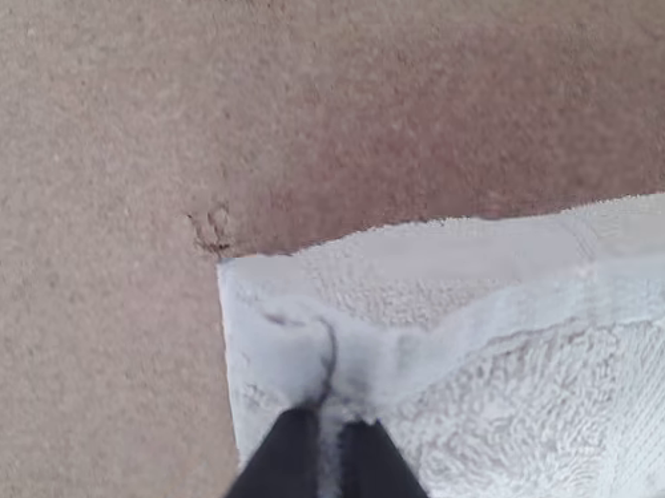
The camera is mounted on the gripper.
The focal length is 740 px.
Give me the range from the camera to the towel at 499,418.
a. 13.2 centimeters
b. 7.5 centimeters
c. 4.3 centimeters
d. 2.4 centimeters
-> a. 13.2 centimeters
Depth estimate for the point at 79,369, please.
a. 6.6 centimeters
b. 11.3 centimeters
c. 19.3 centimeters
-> c. 19.3 centimeters
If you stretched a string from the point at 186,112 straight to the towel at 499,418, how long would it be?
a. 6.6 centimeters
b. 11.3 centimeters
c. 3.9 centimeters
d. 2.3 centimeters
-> b. 11.3 centimeters
